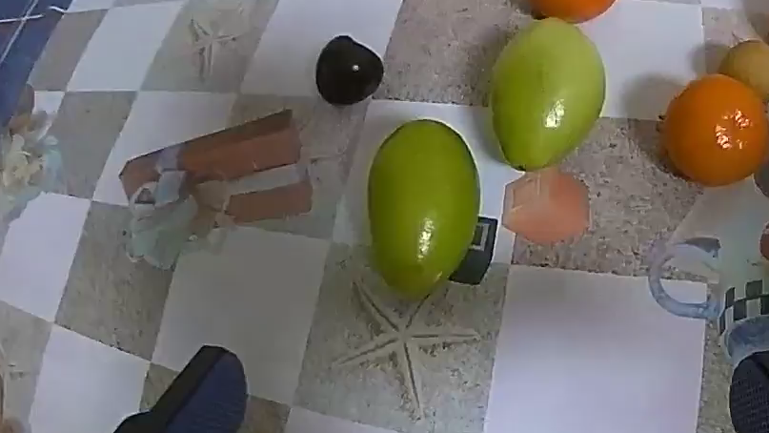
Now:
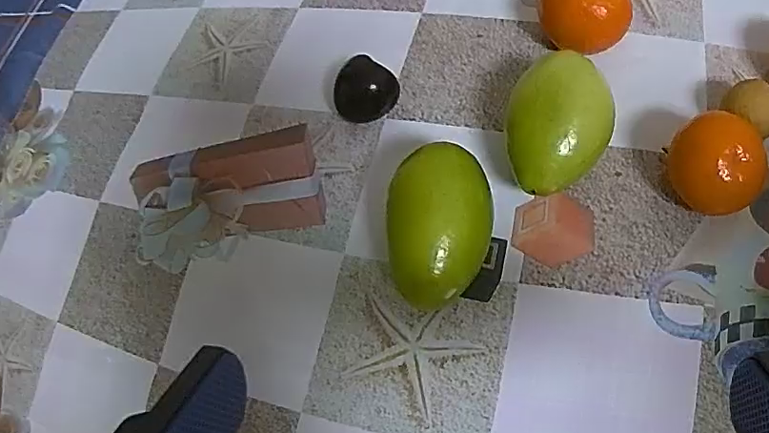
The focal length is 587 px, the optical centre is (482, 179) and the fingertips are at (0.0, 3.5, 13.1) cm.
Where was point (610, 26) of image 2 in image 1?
out of view
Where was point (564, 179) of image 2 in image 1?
[553, 153]
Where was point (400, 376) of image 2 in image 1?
[391, 365]
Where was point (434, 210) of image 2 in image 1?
[416, 191]
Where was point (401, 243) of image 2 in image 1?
[384, 227]
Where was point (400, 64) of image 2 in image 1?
[385, 43]
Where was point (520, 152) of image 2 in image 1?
[506, 126]
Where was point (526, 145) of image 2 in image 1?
[512, 119]
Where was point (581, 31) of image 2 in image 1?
out of view
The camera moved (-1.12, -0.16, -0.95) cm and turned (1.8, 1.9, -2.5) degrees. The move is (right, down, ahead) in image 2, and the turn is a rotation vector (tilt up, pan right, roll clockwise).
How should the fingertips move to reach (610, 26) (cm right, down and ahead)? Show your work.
In image 1: out of view, so can't triangulate
Depth ≈ 23.0 cm
Right of the camera ≈ 5.2 cm
Down from the camera ≈ -6.3 cm
Offset = (right, down, depth) − fingertips = (5.2, -6.3, 23.0) − (0.0, 3.5, 13.1) = (5.2, -9.8, 9.9) cm
Between the fingers? no
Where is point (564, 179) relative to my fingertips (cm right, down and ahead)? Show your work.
In image 1: (553, 153)
Lens distortion: small
Corrected for the turn = (553, 153) rotated by (-1.8, -1.9, 2.5) degrees = (534, 174)
Parallax in x = 534 − 564 = -30 px
Pixels from centre = 534 − 482 = 52 px
Depth = (focal length × move right − pixels from centre × move ahead) / parallax = (587 × (-1.12) − 52 × (-0.95)) / (-30) = (-657.44 − (-49.4)) / (-30) = -608.04 / (-30) = 20.3 cm
Right of the camera = (x − centre x) × depth / focal length = (564 − 482) × 20.3 / 587 = 2.8 cm
Down from the camera = (y − centre y) × depth / focal length = (179 − 179) × 20.3 / 587 = 0.0 cm
Offset = (right, down, depth) − fingertips = (2.8, 0.0, 20.3) − (0.0, 3.5, 13.1) = (2.8, -3.5, 7.2) cm
Between the fingers? no
